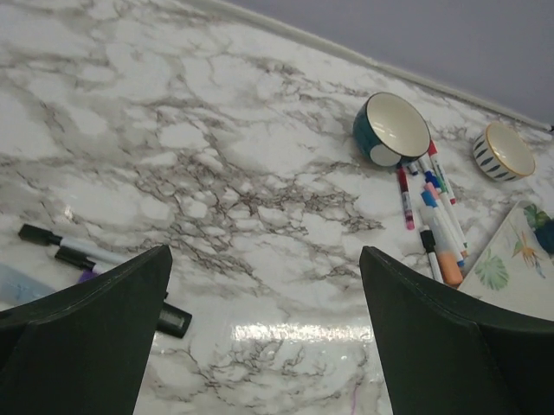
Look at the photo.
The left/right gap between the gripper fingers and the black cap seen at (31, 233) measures 8.4 inches left.
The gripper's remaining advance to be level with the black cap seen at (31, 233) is 3.7 inches.
